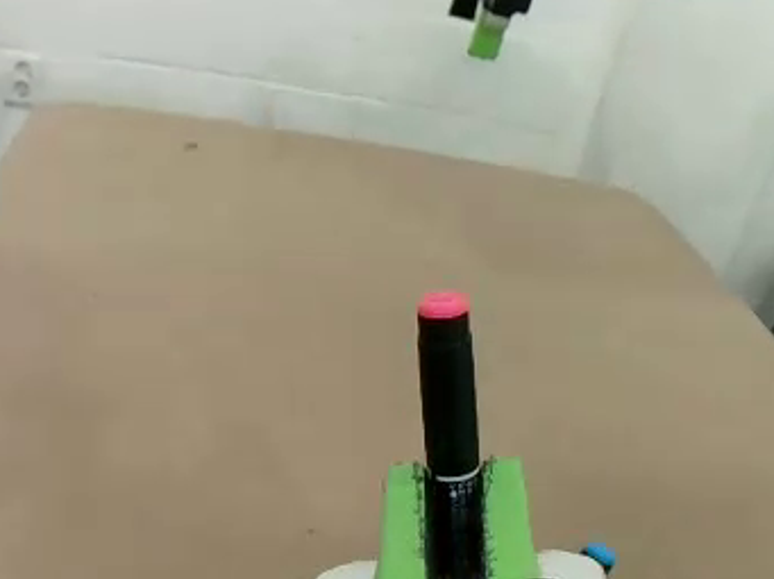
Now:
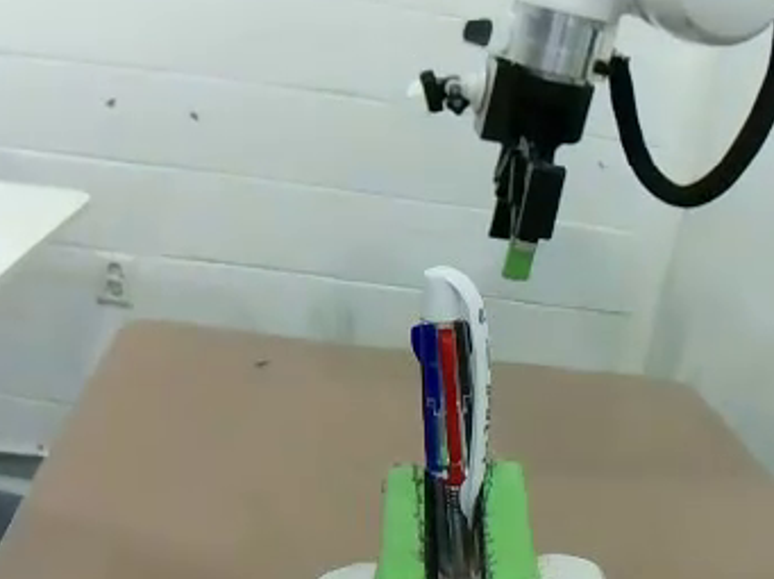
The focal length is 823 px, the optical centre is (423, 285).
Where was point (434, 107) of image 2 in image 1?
out of view
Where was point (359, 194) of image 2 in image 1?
out of view
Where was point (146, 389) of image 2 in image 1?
[61, 172]
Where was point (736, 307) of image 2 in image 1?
[668, 134]
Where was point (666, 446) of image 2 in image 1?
[627, 254]
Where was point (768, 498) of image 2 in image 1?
[737, 317]
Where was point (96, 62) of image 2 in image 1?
out of view
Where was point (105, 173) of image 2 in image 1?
out of view
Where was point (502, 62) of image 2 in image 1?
out of view
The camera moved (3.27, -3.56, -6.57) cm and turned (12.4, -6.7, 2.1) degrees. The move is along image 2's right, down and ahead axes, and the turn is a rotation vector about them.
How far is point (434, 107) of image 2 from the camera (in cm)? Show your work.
Same point in image 1: out of view, so can't triangulate
Estimated depth ≈ 63.4 cm
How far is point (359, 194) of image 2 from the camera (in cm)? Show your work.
Same point in image 1: out of view, so can't triangulate
Estimated depth ≈ 170.3 cm
